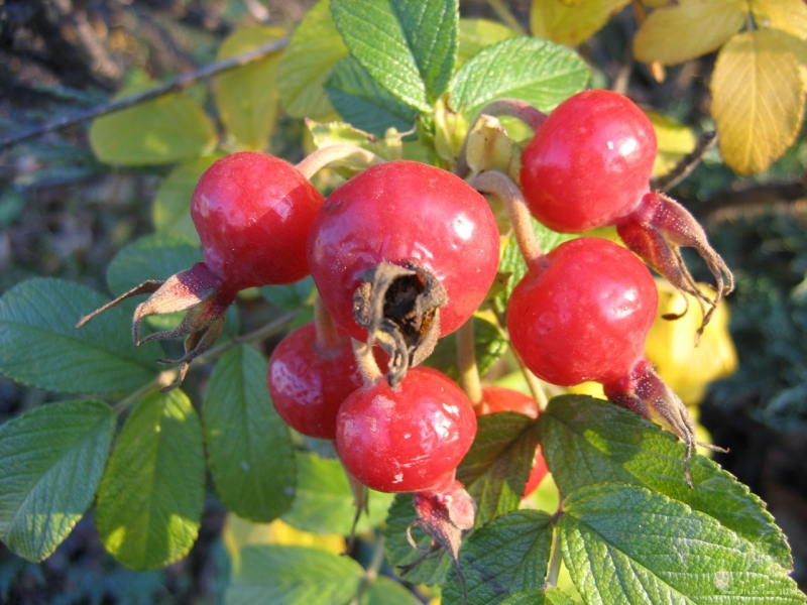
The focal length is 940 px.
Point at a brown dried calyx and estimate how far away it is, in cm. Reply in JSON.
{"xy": [179, 298], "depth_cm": 12.9}
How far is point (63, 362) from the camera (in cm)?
17.8
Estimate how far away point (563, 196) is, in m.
0.138
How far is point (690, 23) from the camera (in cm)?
19.0
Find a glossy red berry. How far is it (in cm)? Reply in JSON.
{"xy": [402, 237], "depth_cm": 11.8}
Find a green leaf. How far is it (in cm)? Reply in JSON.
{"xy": [649, 464], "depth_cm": 14.3}
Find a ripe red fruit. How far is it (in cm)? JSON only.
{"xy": [613, 187], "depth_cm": 13.7}
